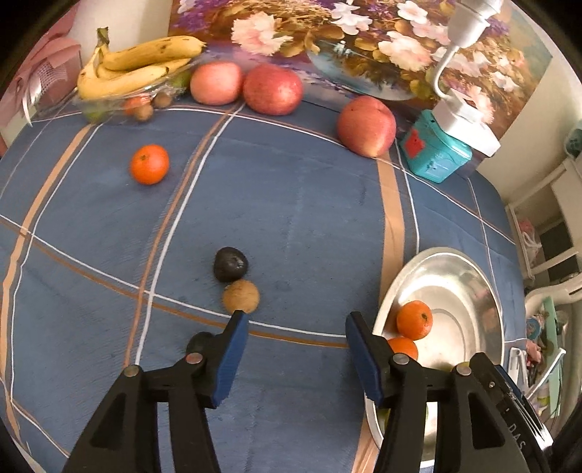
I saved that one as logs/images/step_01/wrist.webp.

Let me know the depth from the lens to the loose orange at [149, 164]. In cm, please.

15.4 cm

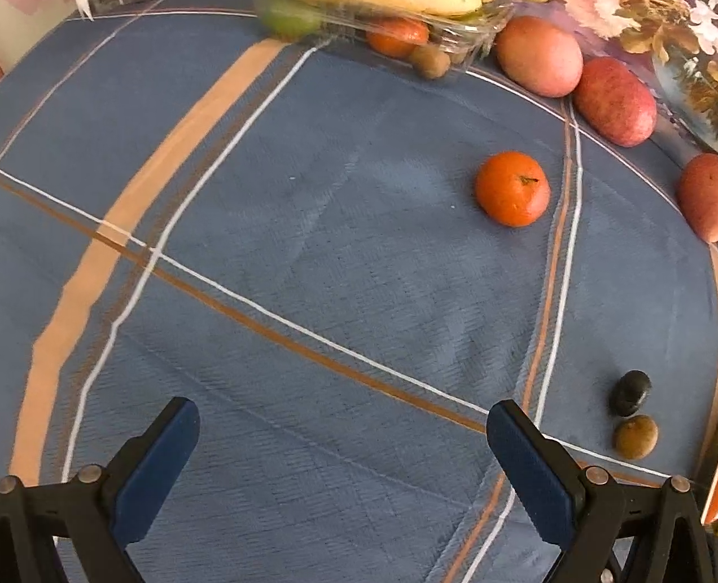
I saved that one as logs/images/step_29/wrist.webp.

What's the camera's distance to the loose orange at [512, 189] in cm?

14.7 cm

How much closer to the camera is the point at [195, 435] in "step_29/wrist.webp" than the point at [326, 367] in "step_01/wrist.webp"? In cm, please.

6.5 cm

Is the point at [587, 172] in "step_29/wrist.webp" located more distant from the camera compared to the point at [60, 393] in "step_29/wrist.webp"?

yep

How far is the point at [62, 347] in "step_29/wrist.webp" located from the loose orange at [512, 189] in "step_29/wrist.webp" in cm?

23.2 cm

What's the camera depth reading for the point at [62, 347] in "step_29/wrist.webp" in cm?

12.3 cm

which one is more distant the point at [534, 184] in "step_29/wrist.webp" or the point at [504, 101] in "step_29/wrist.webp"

the point at [504, 101] in "step_29/wrist.webp"

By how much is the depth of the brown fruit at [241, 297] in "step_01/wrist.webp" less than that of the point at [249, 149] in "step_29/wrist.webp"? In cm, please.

2.4 cm

